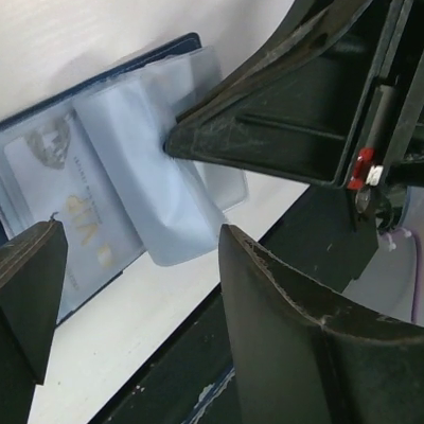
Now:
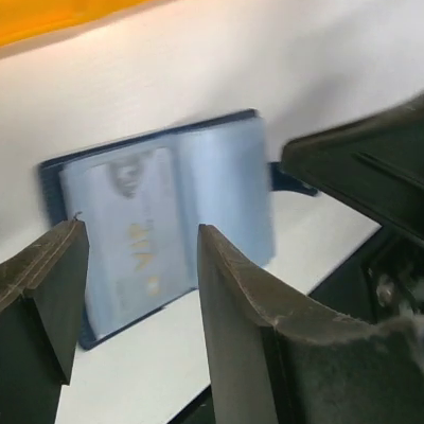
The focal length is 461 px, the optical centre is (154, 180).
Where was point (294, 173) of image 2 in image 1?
moved
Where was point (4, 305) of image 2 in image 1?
on the gripper
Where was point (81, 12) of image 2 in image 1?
out of view
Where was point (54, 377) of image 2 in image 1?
on the gripper
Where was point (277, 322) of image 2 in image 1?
on the gripper
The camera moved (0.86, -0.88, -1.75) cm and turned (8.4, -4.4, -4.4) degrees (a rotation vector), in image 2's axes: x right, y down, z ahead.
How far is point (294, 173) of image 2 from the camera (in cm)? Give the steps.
Same point in image 1: it moved, so can't triangulate
Estimated depth ≈ 22.7 cm
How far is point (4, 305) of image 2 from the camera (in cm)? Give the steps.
Same point in image 1: it moves with the camera, so can't triangulate
Estimated depth ≈ 7.9 cm
